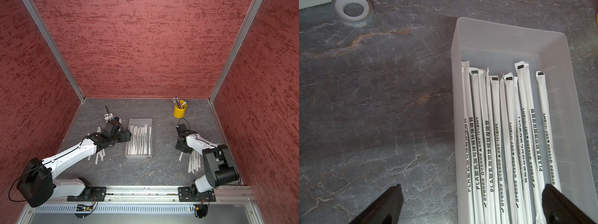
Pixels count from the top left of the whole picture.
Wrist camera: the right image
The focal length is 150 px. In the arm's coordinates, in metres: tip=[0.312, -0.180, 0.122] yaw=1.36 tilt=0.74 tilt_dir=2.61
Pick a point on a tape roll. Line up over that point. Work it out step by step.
Tape roll: pixel (353, 9)
Going straight down, the gripper lands at: (448, 167)
Gap right in the picture ≈ -0.138 m
Gap up in the picture ≈ 0.202 m
Picture right, in the arm's axes = (cos(yaw), sin(yaw)) = (cos(1.36), sin(1.36)) = (0.209, 0.978)
Picture up, in the arm's axes = (-sin(yaw), cos(yaw)) = (-0.978, 0.209)
Move = gap right × picture right + gap up × picture up = -0.138 × (0.209, 0.978) + 0.202 × (-0.978, 0.209) = (-0.226, -0.093) m
Target = tip + move = (0.312, -0.180) + (-0.226, -0.093) = (0.086, -0.273) m
Length of the move = √((-0.226)² + (-0.093)²) = 0.244 m
Lined up already (within 0.02 m)? 0.244 ≥ 0.02, so no
